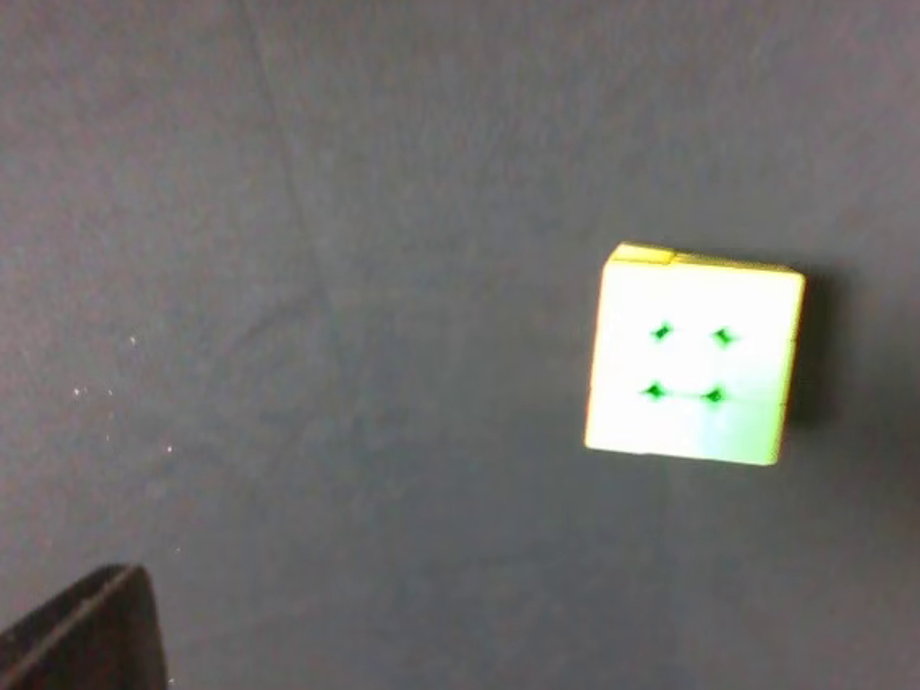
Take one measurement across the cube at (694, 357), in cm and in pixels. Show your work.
True size ≈ 5.7 cm
Edge pixels: (595, 343), (791, 371)
Size in pixels = √((791 - 595)² + (371 - 343)²) = 198 px
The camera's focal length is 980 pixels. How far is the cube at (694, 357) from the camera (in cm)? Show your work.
Distance = focal length · true size / size in pixels = 980 · 5.7 / 198 = 28.2 cm
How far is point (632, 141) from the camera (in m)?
0.326
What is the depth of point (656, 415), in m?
0.292
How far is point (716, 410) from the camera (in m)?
0.289
